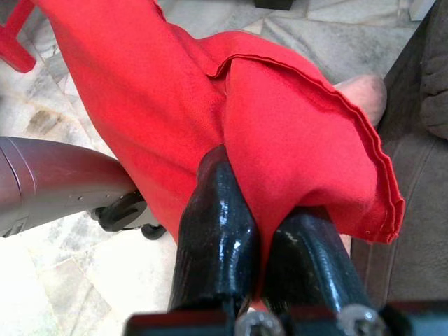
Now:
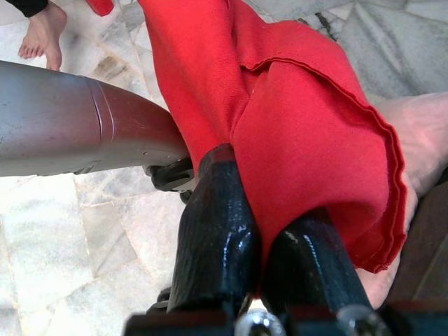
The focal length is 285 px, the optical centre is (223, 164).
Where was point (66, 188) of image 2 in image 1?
[19, 257]
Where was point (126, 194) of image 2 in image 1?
[86, 246]
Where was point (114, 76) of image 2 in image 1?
[49, 129]
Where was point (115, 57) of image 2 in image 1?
[46, 110]
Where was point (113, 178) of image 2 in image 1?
[68, 232]
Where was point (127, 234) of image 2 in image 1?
[95, 287]
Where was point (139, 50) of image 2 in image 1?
[71, 98]
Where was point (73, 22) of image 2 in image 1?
out of view
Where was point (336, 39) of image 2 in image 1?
hidden
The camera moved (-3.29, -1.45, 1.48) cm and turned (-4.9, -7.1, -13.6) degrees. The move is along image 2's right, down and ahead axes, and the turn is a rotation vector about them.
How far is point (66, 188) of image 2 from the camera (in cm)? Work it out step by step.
Same point in image 1: (19, 257)
Lens distortion: small
With the camera's turn undone = (19, 257) rotated by (4.9, 7.1, 13.6) degrees = (59, 183)
Parallax in x = 59 − 66 = -7 px, too small to triangulate
Depth ≈ 89.2 cm
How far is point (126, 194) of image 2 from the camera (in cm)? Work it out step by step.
Same point in image 1: (86, 246)
Lens distortion: small
With the camera's turn undone = (86, 246) rotated by (4.9, 7.1, 13.6) degrees = (117, 189)
Parallax in x = 117 − 126 = -9 px, too small to triangulate
Depth ≈ 84.8 cm
